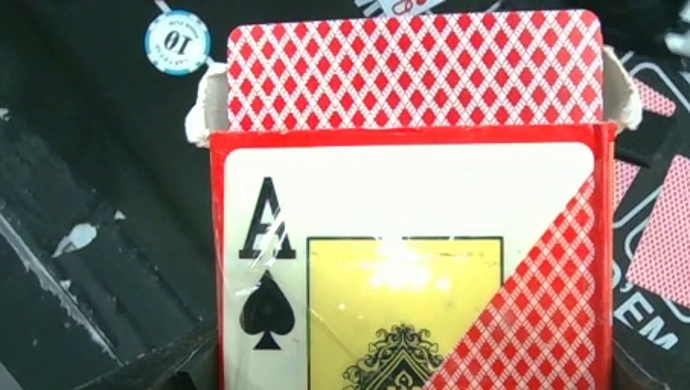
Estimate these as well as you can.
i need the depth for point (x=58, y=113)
43.1 cm
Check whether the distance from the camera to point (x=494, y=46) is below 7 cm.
nope
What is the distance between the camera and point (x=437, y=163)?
10.4 cm
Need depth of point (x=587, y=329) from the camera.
9.6 cm
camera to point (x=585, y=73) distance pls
10.2 cm
